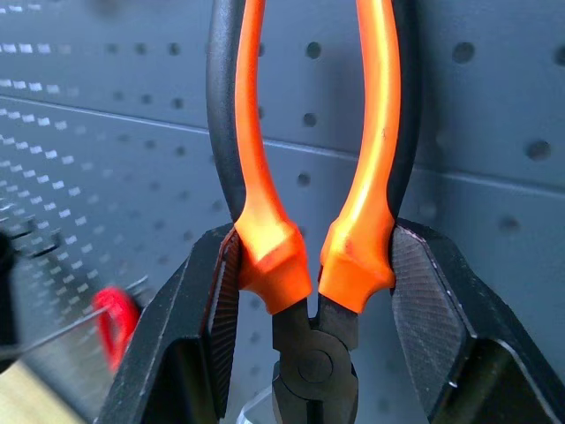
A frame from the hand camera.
Give me the range from the camera to the spot at pixel (42, 290).
[A] 13.6in
[B] 19.6in
-> A
Check if the spot at pixel (145, 202) is closer to camera than the spot at pixel (411, 147).
[A] No
[B] Yes
-> A
Give the 3D distance separating the spot at pixel (326, 281) and the spot at pixel (357, 242). In inches, please.
-> 0.5in
Camera-to-spot at pixel (357, 242) range?
[A] 5.5in
[B] 3.2in
-> B
